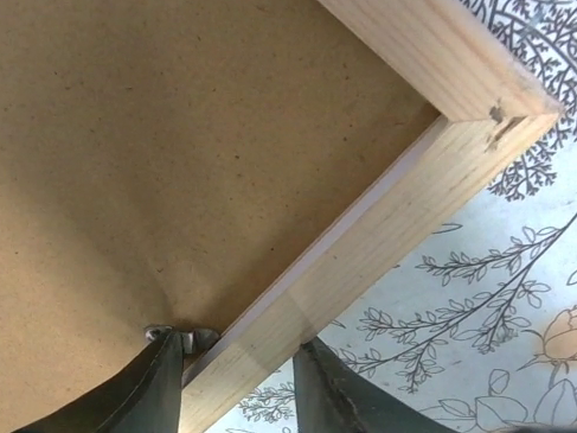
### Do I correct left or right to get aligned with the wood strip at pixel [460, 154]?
right

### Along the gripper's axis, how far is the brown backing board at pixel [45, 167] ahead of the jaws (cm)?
~2.3 cm

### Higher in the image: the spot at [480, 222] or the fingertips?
the spot at [480, 222]

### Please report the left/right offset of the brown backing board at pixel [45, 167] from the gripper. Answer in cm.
left: 4.9 cm

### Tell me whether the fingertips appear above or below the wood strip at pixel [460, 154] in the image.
below

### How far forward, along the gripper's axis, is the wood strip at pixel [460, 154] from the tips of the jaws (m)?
~0.009 m

